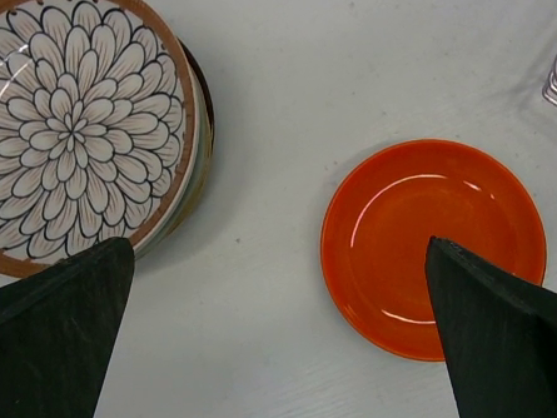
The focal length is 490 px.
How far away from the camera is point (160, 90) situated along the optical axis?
1.090 feet

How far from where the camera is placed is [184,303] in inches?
14.95

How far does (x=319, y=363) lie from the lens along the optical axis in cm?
36.0

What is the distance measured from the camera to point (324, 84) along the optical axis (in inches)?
14.66

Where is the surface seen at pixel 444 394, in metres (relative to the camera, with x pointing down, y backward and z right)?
(0.131, -0.344, 0.118)

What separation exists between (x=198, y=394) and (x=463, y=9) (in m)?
0.353

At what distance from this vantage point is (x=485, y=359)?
104mm

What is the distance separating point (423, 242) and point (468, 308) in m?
0.239

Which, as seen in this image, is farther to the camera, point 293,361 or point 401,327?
point 293,361

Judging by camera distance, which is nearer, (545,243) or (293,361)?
(545,243)

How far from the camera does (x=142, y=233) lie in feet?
1.035

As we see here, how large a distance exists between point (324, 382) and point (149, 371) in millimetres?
135

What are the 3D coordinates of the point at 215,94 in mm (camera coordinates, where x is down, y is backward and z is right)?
(-91, -386, -49)

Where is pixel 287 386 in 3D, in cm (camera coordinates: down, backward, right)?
(13.0, -36.3, 0.7)

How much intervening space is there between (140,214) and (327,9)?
211mm

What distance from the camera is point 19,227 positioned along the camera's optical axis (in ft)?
1.123

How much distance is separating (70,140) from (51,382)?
0.905ft

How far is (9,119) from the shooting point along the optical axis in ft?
1.169

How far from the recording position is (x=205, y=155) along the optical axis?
352mm

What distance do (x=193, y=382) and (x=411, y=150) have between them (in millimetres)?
235

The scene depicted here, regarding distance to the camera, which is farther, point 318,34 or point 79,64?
point 318,34
